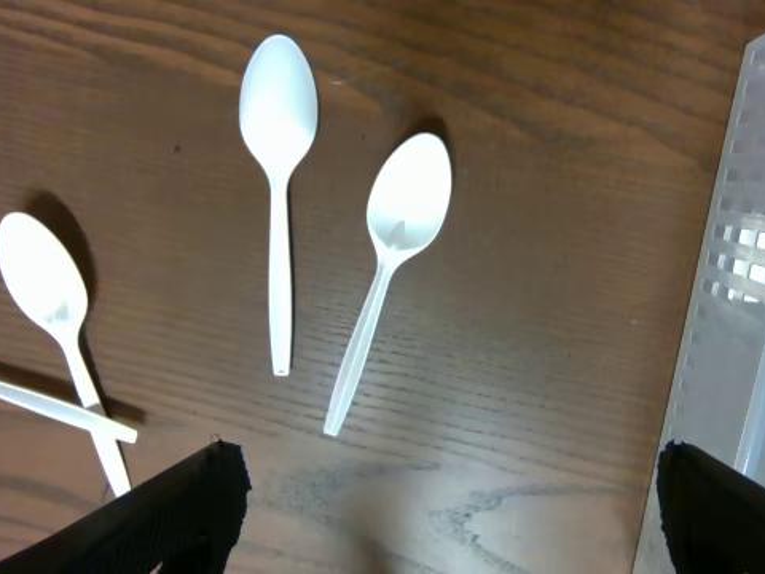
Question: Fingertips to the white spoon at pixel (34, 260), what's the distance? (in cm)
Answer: about 26.0 cm

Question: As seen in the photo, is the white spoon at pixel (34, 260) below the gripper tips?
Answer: no

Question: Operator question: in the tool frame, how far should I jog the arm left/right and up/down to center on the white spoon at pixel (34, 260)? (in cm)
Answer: left 20.2 cm, down 2.6 cm

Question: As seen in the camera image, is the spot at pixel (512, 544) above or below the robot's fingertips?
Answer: below

